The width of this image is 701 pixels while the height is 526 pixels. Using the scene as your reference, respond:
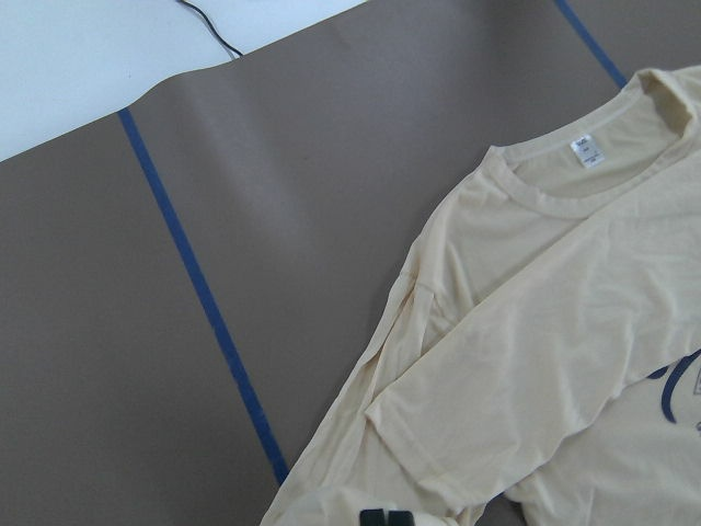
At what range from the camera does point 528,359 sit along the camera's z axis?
14.89 inches

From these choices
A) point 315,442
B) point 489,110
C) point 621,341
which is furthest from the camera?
point 489,110

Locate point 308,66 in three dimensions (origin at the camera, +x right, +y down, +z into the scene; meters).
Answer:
(-0.038, -0.178, 0.453)

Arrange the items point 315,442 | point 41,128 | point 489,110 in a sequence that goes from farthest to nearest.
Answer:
point 41,128
point 489,110
point 315,442

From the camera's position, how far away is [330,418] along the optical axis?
363 millimetres

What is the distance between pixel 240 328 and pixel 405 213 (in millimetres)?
159

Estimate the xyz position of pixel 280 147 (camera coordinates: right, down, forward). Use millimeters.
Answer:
(-59, -100, 430)

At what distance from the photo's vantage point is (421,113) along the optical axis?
439mm

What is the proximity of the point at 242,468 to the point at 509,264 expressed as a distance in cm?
25.0

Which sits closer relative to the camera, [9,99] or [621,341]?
[621,341]

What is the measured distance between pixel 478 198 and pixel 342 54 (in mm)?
181

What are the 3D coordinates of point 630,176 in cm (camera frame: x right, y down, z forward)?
(23.1, -7.4, 42.1)

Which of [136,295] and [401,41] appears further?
[401,41]

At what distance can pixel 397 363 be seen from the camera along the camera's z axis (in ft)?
1.219

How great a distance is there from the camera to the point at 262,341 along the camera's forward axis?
1.257 ft

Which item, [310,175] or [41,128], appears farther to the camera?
[41,128]

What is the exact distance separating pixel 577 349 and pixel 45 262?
1.365 feet

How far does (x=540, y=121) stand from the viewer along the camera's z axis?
17.19 inches

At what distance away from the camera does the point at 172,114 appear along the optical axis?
0.439 meters

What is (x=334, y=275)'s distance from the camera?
0.398 m

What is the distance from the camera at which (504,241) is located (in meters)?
0.404

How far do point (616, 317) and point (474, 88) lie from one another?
0.224 metres

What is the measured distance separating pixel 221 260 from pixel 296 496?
0.183 metres
